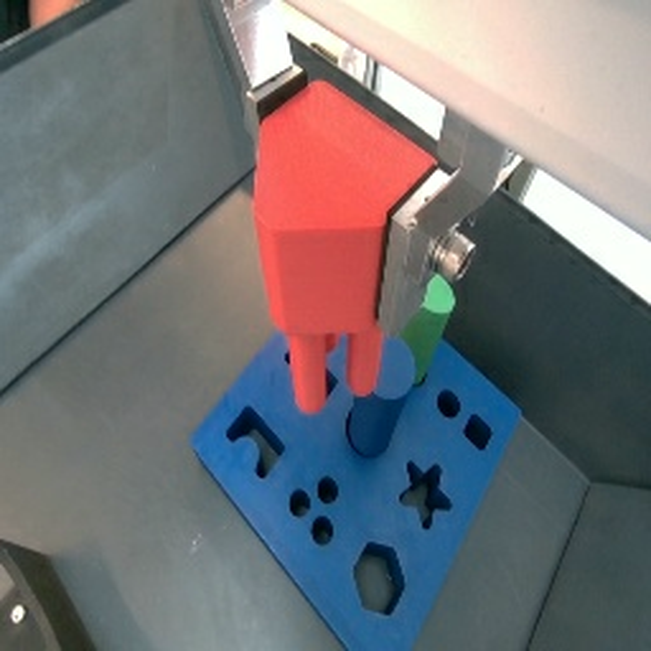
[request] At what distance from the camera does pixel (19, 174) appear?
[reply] 431 mm
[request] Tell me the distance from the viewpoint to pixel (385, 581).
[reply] 368 mm
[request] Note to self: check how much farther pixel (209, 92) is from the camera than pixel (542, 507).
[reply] 134 mm
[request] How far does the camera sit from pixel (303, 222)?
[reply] 109 mm
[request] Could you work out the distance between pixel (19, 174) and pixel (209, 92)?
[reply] 237 mm
